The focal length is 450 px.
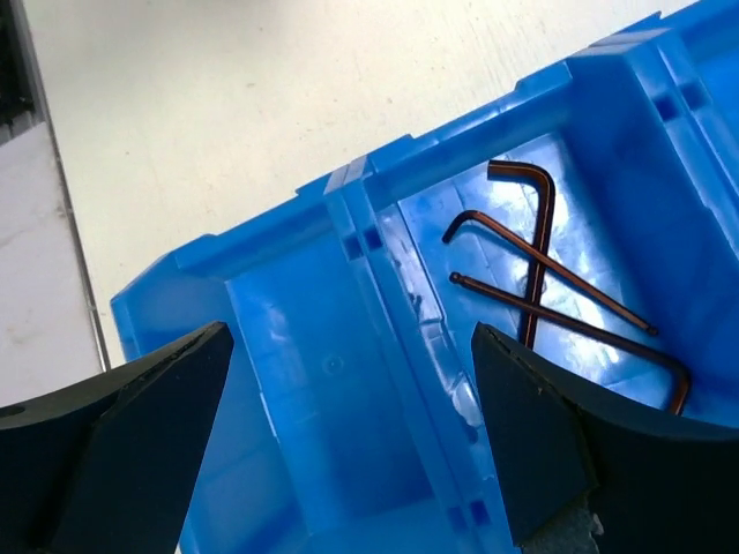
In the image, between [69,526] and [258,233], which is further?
[258,233]

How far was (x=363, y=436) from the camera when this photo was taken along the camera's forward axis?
0.327 metres

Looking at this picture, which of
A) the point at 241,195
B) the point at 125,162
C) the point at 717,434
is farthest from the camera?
the point at 125,162

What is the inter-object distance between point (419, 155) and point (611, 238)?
5.34 inches

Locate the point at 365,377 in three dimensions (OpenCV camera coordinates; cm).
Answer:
(-0.3, 6.8, 32.9)

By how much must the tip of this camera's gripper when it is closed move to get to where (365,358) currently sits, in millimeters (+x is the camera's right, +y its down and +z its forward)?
(3, 38, 181)

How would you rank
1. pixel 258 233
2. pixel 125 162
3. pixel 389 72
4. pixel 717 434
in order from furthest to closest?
1. pixel 125 162
2. pixel 389 72
3. pixel 258 233
4. pixel 717 434

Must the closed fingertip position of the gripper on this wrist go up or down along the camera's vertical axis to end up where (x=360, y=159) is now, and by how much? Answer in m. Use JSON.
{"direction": "up", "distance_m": 0.093}

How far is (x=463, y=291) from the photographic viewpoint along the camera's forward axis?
31.4 cm

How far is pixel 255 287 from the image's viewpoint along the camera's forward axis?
0.357 meters

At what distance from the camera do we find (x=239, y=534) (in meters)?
0.267

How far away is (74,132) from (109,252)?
125 mm

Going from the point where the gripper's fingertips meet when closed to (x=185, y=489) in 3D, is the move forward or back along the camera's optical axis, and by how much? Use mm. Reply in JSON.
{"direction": "back", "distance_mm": 34}

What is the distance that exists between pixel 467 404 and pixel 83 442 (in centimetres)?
26.1

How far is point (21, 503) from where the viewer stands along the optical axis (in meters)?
0.062

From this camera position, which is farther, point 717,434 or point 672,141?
point 672,141

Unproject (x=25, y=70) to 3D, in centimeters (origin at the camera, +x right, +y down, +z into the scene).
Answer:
(-33.7, -20.9, 43.9)

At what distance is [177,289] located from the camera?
0.305 meters

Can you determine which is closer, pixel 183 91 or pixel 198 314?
pixel 198 314

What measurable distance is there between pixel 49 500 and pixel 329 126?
0.326 metres

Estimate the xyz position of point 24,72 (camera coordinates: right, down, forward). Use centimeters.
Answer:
(-33.8, -20.8, 43.8)

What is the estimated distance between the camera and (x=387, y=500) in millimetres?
319

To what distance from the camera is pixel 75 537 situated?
0.247 ft

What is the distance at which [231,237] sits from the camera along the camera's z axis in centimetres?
31.0

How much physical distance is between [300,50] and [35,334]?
350 millimetres

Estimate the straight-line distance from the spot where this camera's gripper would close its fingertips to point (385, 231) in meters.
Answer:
0.092

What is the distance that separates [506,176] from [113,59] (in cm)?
37.2
